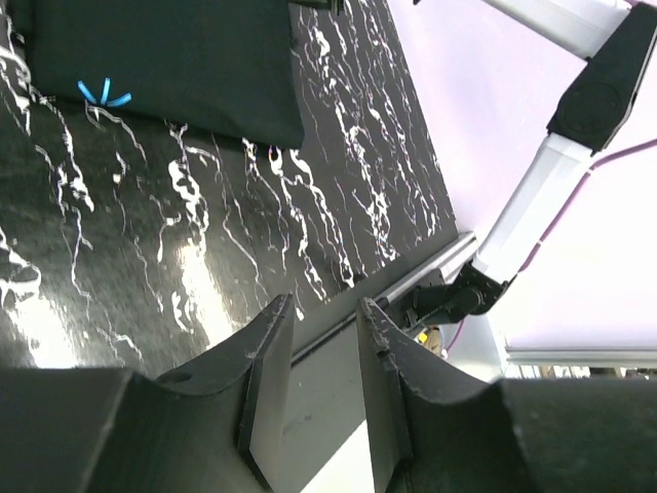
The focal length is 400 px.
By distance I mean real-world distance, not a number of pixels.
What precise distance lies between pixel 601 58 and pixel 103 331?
1.711 ft

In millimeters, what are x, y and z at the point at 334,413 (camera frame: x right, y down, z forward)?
(5, 196, 480)

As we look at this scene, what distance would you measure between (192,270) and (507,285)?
0.39 m

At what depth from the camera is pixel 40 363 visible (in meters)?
0.28

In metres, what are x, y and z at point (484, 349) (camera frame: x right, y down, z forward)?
(0.315, 0.204, 0.815)

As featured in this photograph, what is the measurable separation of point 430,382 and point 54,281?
319 millimetres

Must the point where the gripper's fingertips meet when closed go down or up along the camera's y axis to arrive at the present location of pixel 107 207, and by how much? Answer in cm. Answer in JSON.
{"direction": "up", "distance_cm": 5.5}

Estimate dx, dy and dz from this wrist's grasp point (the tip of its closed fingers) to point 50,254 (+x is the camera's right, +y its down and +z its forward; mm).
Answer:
(-208, -16, 149)

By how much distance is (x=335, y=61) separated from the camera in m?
0.61

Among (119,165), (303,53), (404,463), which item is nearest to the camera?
(404,463)

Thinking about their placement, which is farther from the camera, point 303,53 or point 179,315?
point 303,53

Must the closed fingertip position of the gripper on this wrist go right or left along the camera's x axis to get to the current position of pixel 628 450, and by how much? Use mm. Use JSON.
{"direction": "right", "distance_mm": 25}

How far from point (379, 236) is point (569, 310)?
0.47 meters

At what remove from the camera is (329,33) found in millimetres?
614

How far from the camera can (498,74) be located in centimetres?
75.0

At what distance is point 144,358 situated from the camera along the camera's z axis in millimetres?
335

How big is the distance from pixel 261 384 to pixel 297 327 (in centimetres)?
39.8

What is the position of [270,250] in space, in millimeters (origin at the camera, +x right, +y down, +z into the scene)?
(-68, 0, 456)

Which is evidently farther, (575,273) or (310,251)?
(575,273)

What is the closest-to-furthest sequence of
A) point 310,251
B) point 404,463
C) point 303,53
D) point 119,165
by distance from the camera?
point 404,463, point 119,165, point 310,251, point 303,53

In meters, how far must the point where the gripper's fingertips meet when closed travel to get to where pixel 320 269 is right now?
0.36

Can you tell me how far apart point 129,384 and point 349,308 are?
1.688 ft

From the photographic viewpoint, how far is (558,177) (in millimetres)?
450

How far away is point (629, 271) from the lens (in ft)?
2.35

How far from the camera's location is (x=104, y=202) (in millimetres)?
333

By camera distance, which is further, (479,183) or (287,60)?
(479,183)

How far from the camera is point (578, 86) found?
1.340ft
